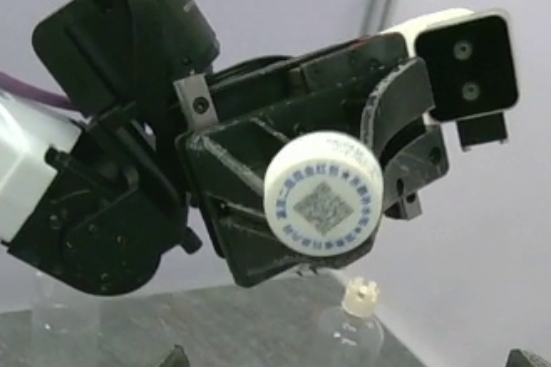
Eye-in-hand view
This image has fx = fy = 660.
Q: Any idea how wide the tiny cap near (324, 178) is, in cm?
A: It measures about 2.9 centimetres.
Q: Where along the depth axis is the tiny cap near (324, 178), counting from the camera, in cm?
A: The camera is 16.0 centimetres from the tiny cap near (324, 178).
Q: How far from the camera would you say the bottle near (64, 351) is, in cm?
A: 63.1 centimetres.
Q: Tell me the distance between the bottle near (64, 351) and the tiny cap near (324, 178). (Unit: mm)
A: Close to 553 millimetres.
